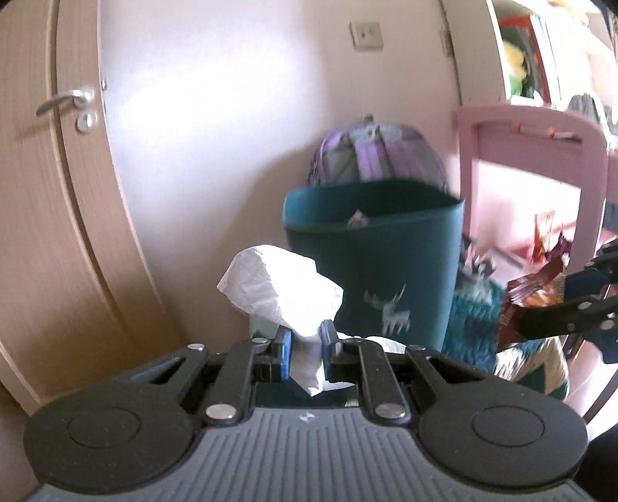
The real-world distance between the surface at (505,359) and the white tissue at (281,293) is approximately 496 mm.
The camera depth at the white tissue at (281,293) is 135 mm.
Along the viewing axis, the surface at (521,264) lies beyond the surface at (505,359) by 389 mm.
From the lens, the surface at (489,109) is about 556 mm away.
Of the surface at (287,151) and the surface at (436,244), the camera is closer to the surface at (436,244).
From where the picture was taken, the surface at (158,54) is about 532 mm away.
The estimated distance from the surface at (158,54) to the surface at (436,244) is 767 mm.
